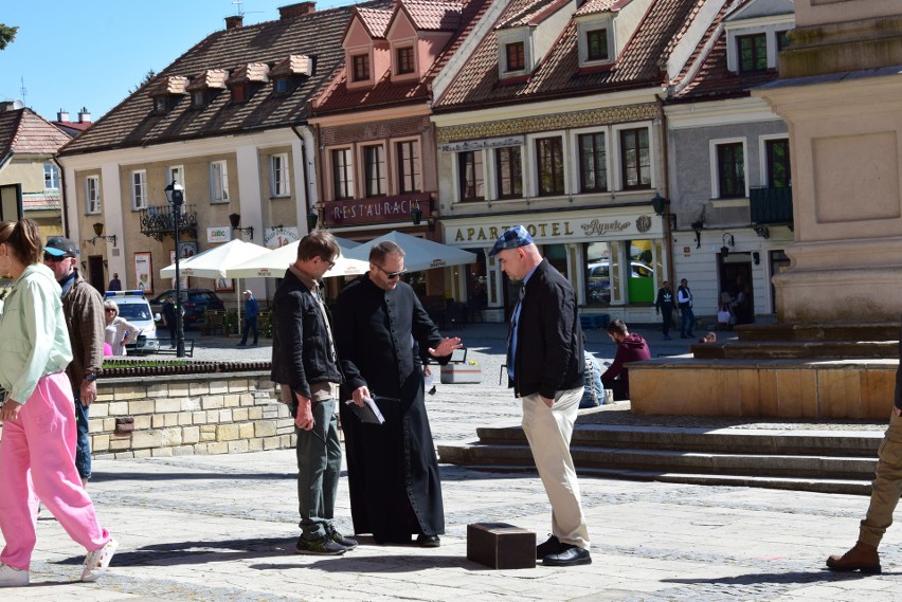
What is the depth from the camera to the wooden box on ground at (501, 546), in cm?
865.6
